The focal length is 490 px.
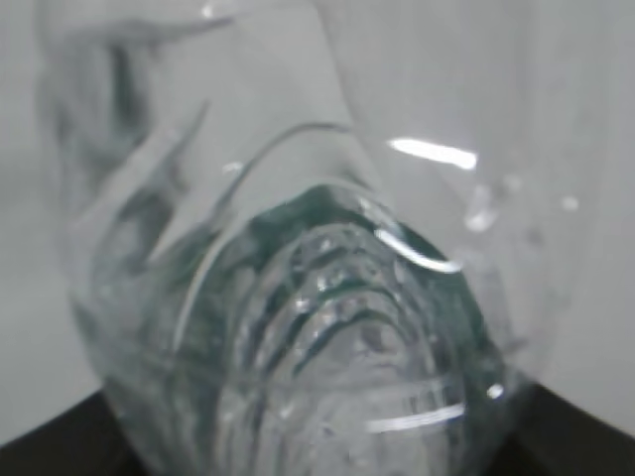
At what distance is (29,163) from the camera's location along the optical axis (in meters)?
0.208

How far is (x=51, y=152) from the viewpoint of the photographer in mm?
218

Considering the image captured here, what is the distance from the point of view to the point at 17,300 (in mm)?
193

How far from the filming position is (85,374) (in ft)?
0.695

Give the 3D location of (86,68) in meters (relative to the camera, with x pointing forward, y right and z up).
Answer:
(0.239, -0.113, 0.074)

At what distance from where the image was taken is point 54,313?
0.204 meters

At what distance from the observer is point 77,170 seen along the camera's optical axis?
228 mm

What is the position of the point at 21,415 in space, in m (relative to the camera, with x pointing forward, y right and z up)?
(0.186, -0.114, -0.074)

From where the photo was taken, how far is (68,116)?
0.228m

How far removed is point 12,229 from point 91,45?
10.2 cm

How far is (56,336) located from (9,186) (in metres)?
0.064

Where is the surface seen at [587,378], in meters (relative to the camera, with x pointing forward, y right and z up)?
(0.350, 0.191, -0.113)

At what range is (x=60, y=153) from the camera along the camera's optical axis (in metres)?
0.221

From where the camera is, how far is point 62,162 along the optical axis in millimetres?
221
